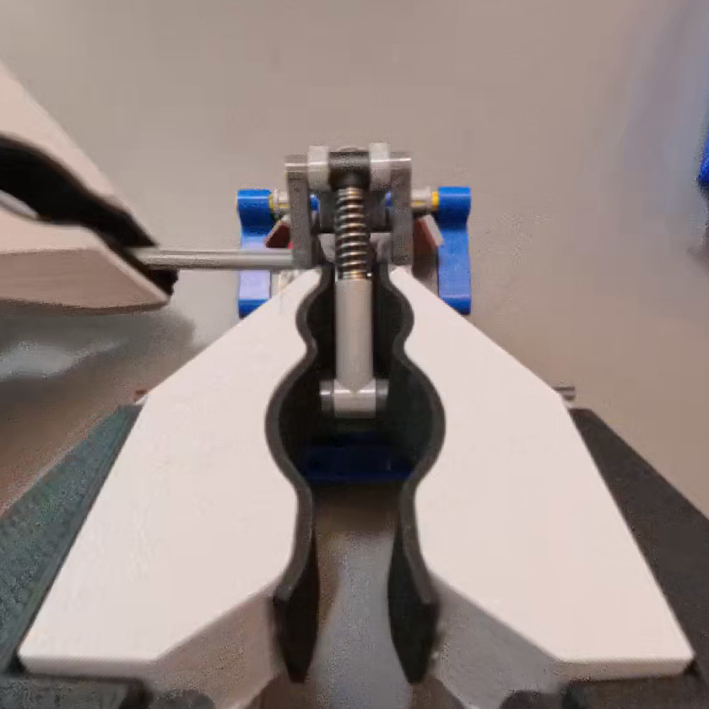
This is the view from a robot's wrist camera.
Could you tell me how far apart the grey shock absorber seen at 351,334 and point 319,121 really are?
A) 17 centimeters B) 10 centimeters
B)

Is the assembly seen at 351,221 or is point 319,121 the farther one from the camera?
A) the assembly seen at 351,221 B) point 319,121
B)

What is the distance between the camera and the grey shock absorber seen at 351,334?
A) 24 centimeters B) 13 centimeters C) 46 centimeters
B)

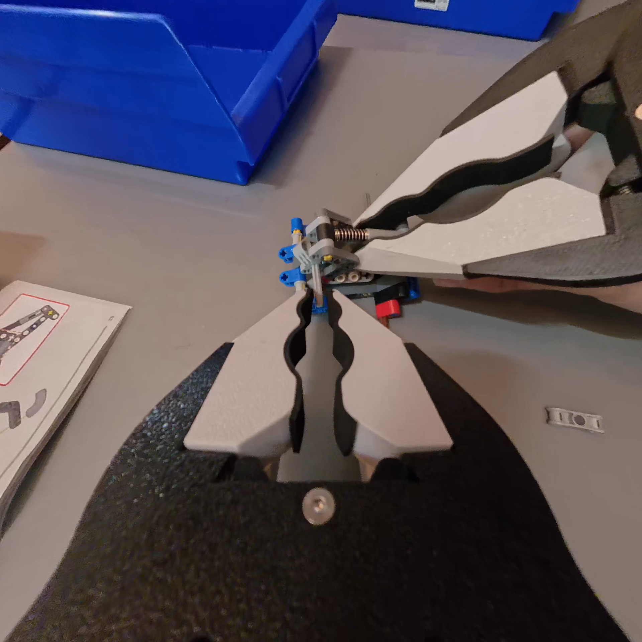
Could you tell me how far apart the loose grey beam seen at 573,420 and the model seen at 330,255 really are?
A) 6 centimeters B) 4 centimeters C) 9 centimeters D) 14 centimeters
D)

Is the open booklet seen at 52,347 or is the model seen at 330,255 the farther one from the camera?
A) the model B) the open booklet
B)

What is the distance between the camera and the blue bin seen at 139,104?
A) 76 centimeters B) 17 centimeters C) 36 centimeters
B)

